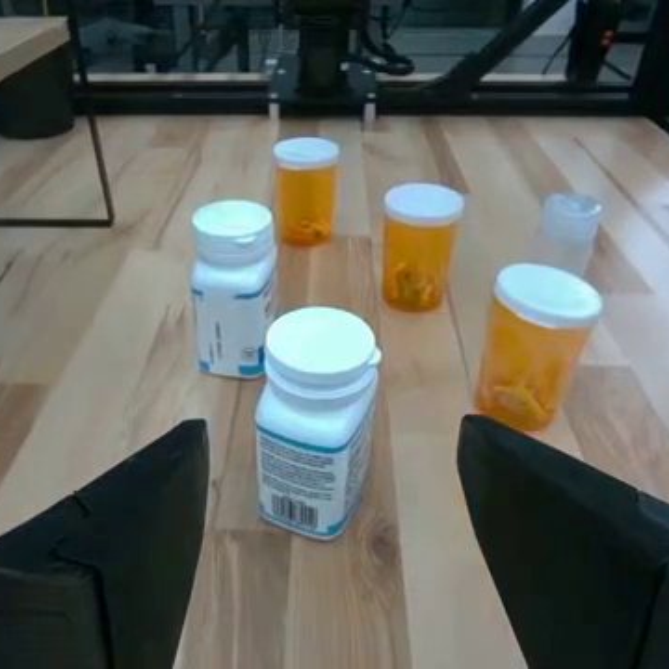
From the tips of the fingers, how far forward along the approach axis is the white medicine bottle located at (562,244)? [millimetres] 254 mm
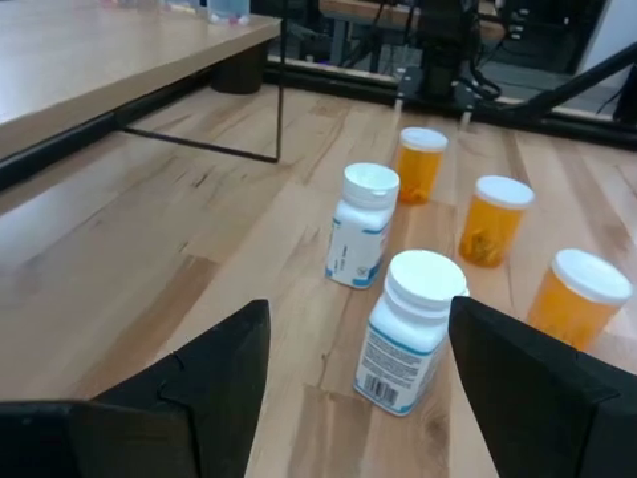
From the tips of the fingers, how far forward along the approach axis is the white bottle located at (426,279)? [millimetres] 95 mm
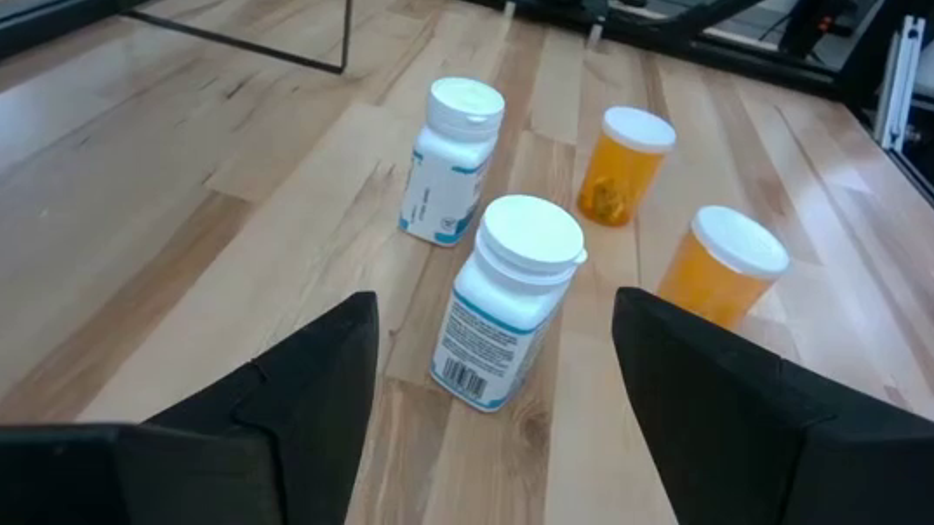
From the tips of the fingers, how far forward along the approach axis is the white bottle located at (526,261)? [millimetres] 85 mm
